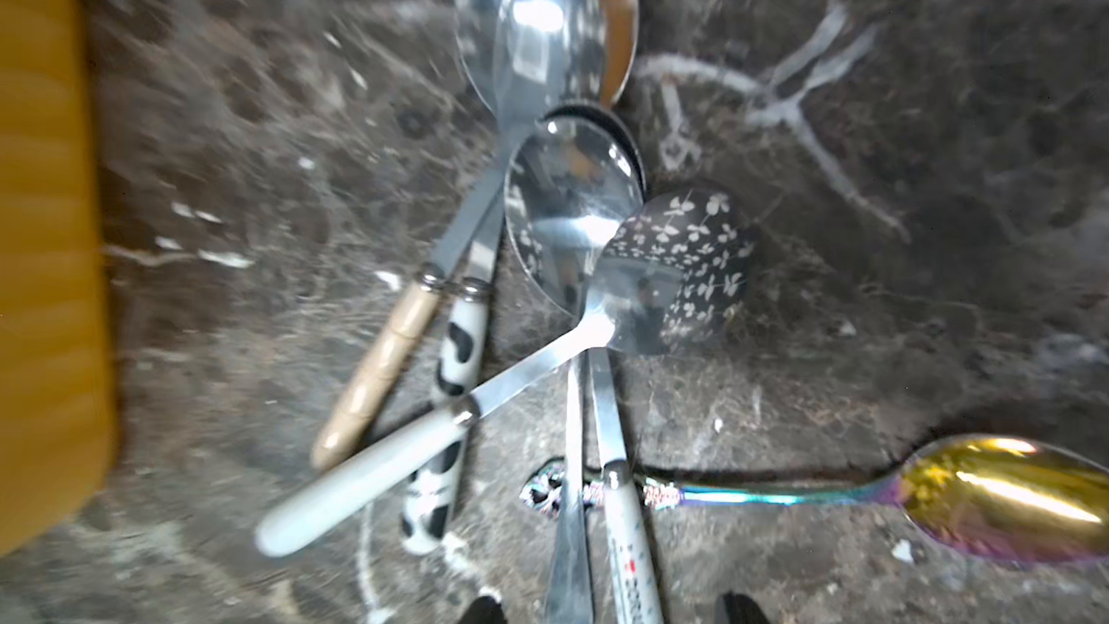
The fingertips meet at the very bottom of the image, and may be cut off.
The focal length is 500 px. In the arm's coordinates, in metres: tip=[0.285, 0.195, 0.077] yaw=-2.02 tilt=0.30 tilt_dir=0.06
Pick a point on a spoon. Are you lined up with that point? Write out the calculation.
Spoon: pixel (673, 265)
Where the gripper would land: (639, 457)
Offset right in the picture ≈ 0.009 m
Offset up in the picture ≈ 0.058 m
Picture right, in the arm's axes = (cos(yaw), sin(yaw)) = (cos(-2.02), sin(-2.02)) = (-0.434, -0.901)
Picture up, in the arm's axes = (-sin(yaw), cos(yaw)) = (0.901, -0.434)
Move = offset right × picture right + offset up × picture up = 0.009 × (-0.434, -0.901) + 0.058 × (0.901, -0.434) = (0.048, -0.033) m
New position = tip + move = (0.285, 0.195) + (0.048, -0.033) = (0.333, 0.162) m
Length of the move = √(0.048² + (-0.033)²) = 0.058 m
Lined up (within 0.02 m)? 0.058 ≥ 0.02, so no
